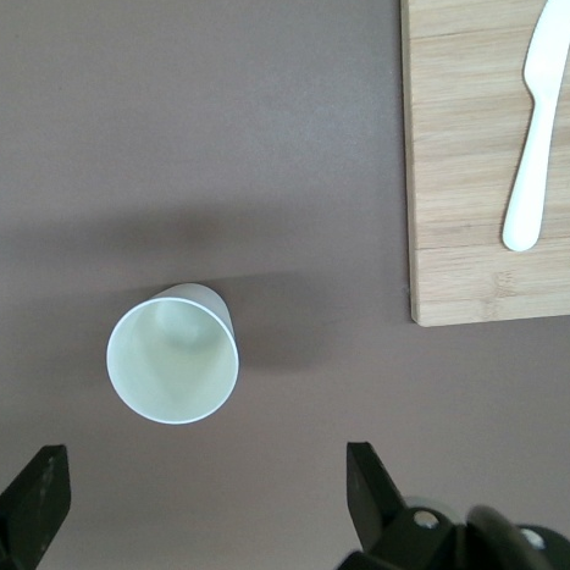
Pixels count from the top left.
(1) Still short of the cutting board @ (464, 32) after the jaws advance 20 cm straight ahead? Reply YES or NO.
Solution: NO
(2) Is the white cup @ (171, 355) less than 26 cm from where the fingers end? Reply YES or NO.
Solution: YES
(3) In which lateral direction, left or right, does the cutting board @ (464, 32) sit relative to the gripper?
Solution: right
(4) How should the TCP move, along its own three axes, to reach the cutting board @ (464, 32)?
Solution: right 15.0 cm, up 19.5 cm, forward 14.3 cm
